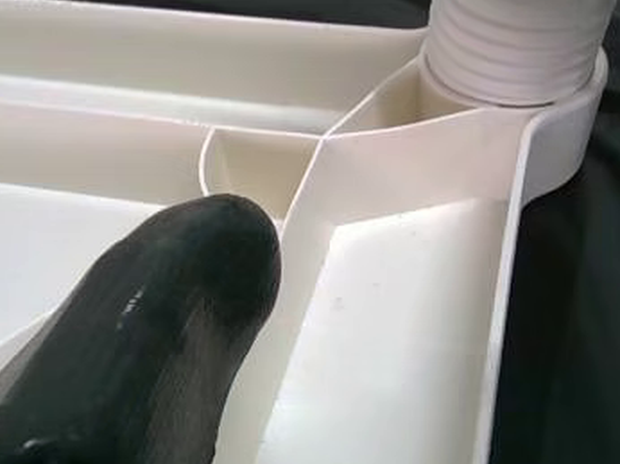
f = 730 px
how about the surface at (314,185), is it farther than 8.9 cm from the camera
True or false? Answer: True
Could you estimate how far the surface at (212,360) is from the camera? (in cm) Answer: 8.1 cm.
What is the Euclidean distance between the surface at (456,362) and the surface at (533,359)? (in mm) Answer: The distance is about 27 mm.
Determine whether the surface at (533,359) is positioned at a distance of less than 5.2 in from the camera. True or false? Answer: False
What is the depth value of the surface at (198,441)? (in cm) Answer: Close to 7.7 cm.
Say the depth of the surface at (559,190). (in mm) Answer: Looks like 206 mm.
